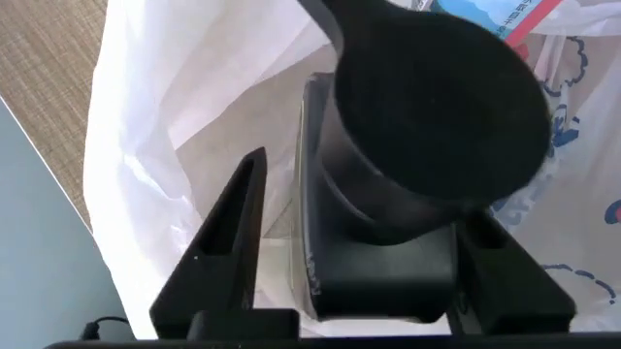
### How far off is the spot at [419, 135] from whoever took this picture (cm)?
4.6 cm

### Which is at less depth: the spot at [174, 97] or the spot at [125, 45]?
the spot at [125, 45]

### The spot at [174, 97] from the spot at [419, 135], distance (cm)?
14.7 cm

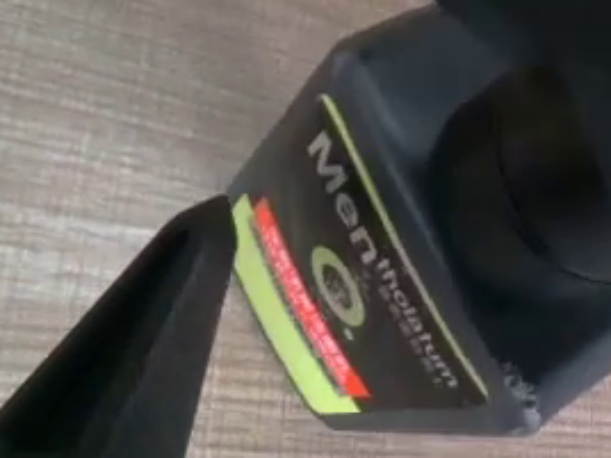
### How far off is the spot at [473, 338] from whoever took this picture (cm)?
11.2 cm

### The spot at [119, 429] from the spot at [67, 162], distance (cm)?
11.9 cm

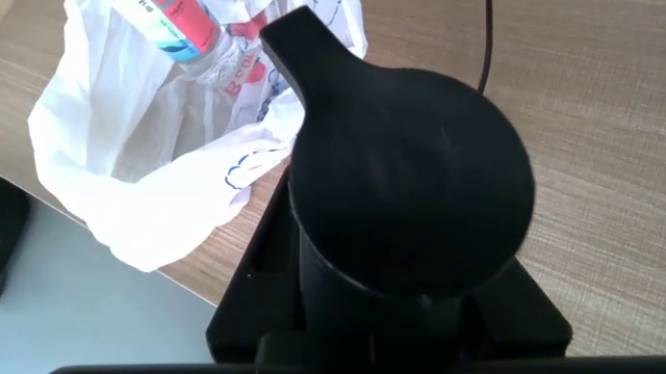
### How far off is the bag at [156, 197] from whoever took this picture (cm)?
24.7 cm

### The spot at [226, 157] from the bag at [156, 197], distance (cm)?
6.0 cm

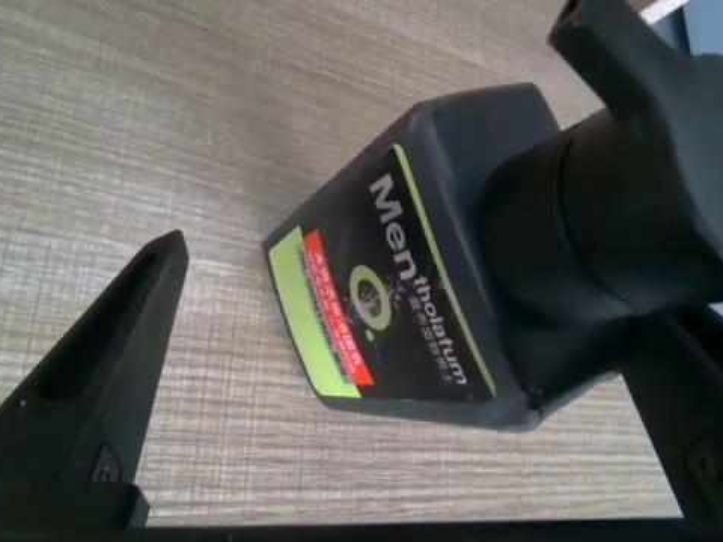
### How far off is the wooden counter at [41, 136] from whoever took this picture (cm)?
14.5 cm

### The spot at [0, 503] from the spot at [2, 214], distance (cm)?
10.8 cm

